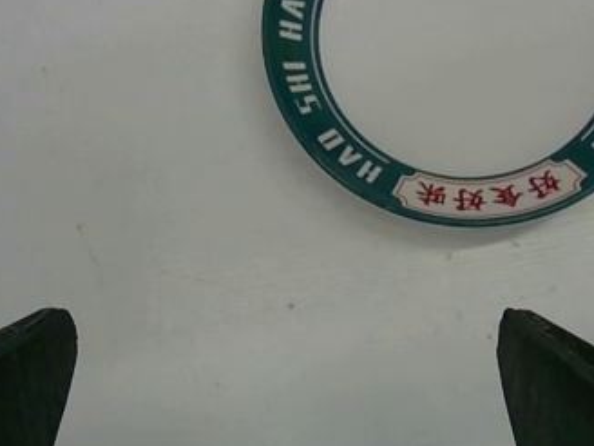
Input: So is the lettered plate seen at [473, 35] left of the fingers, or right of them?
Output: right
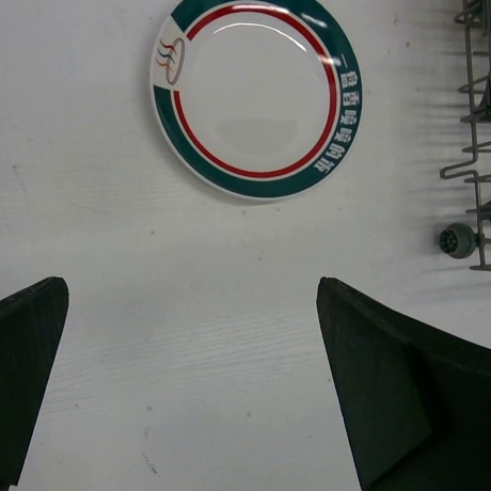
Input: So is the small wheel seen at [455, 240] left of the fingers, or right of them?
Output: right
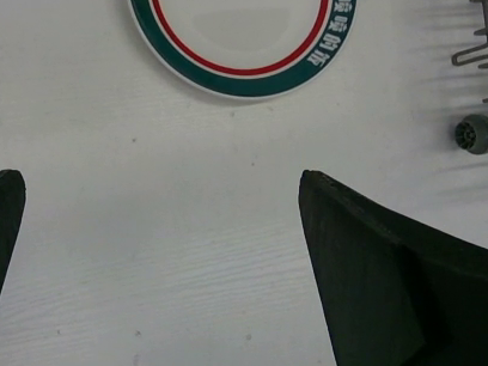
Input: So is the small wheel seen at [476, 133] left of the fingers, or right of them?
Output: right
